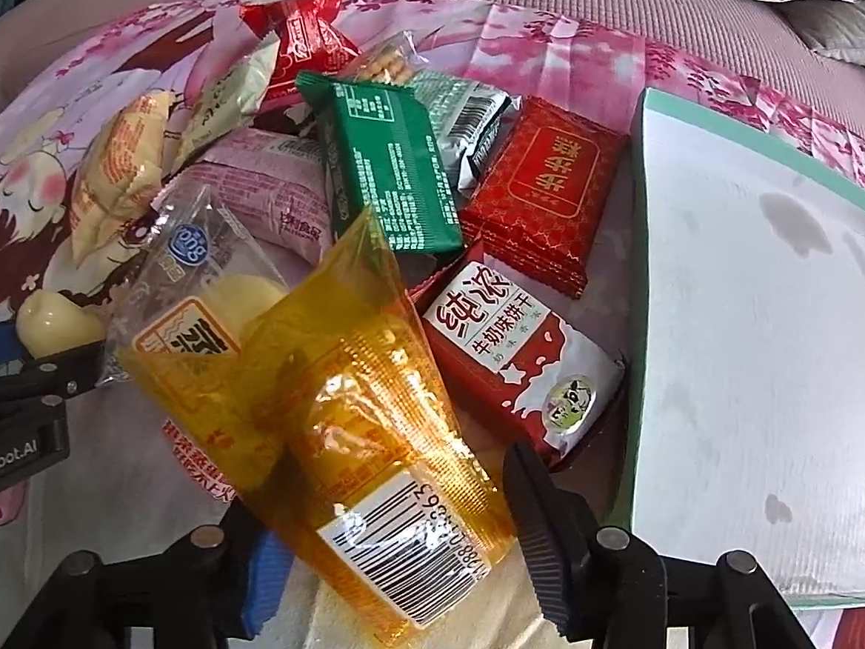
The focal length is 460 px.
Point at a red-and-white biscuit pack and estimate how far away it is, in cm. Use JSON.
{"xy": [534, 378], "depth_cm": 13.2}
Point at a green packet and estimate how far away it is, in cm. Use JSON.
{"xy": [381, 157], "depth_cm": 15.0}
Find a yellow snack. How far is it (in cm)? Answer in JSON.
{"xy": [328, 421], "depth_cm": 9.0}
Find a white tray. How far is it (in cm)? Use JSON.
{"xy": [797, 324], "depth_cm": 15.6}
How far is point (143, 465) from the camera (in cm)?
14.9
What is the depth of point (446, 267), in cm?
15.5
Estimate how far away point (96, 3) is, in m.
0.470
